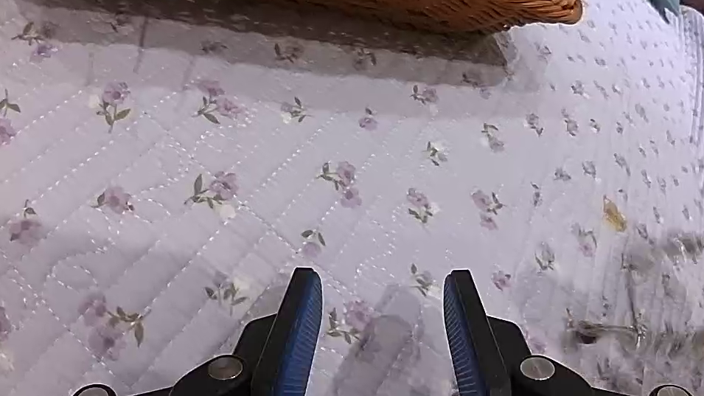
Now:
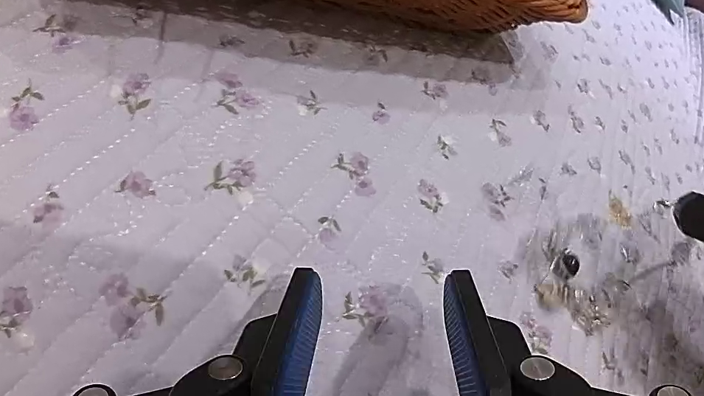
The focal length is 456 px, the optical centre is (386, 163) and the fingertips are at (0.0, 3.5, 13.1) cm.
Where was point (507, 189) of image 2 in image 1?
[499, 195]
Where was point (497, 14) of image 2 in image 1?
[489, 15]
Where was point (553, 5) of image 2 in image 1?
[546, 6]
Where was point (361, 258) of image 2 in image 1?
[347, 272]
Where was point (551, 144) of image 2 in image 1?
[544, 148]
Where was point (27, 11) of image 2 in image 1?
[5, 18]
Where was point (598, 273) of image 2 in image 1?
[592, 280]
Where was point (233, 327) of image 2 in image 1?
[219, 341]
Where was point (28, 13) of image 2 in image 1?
[6, 20]
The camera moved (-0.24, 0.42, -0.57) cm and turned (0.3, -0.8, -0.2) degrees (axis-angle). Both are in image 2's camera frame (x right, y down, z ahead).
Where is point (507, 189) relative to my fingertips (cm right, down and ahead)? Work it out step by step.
In image 1: (499, 195)
Lens distortion: small
Corrected for the turn = (499, 195) rotated by (-0.3, 0.8, 0.2) degrees = (506, 198)
Disparity in y = 198 - 189 = 9 px, too small to triangulate
Estimated depth ≈ 20.4 cm
Right of the camera = (x - centre x) · depth / focal length = (507 - 386) · 20.4 / 456 = 5.4 cm
Down from the camera = (y - centre y) · depth / focal length = (189 - 163) · 20.4 / 456 = 1.2 cm
From the fingertips = (right, down, depth) - fingertips = (5.4, 1.2, 20.4) - (0.0, 3.5, 13.1) = (5.4, -2.3, 7.3) cm
Would the fingertips close on that exact spot? no
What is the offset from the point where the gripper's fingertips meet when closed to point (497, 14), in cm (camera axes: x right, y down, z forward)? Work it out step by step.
In image 1: (489, 15)
Lens distortion: small
Corrected for the turn = (489, 15) rotated by (-0.3, 0.8, 0.2) degrees = (496, 18)
Disparity in y = 18 - 14 = 4 px, too small to triangulate
Estimated depth ≈ 22.6 cm
Right of the camera ≈ 5.8 cm
Down from the camera ≈ -7.8 cm
From the fingertips = (right, down, depth) - fingertips = (5.8, -7.8, 22.6) - (0.0, 3.5, 13.1) = (5.8, -11.3, 9.5) cm
Would the fingertips close on that exact spot? no
